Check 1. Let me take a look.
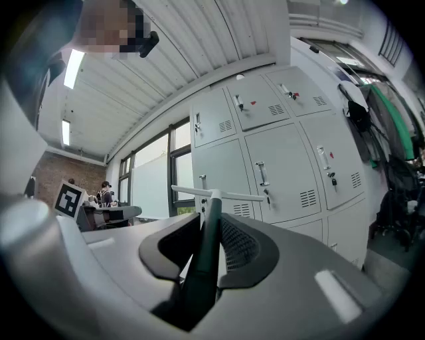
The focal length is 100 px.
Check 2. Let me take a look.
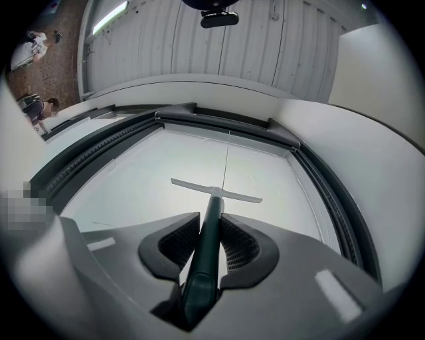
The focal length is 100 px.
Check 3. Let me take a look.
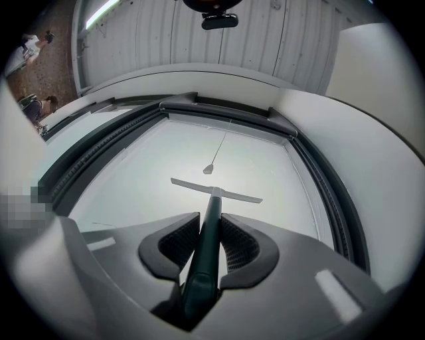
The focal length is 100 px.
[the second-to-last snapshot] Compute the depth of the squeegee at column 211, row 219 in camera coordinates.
107 mm

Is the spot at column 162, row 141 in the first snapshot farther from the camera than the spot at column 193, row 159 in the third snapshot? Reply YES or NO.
YES

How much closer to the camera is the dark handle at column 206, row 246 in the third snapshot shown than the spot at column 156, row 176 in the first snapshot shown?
1729 mm

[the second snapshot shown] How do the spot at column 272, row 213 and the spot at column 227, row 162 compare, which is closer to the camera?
the spot at column 272, row 213

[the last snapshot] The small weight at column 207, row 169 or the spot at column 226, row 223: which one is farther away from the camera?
the small weight at column 207, row 169

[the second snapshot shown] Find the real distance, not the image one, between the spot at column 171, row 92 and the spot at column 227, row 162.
1234 mm

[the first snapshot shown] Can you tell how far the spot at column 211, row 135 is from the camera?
551 mm

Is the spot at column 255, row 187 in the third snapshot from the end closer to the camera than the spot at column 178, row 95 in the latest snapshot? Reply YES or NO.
YES

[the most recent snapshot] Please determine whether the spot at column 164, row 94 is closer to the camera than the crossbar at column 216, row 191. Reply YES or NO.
NO

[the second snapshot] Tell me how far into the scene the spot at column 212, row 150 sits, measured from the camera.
441 mm

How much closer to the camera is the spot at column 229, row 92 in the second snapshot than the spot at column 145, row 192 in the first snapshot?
949 mm

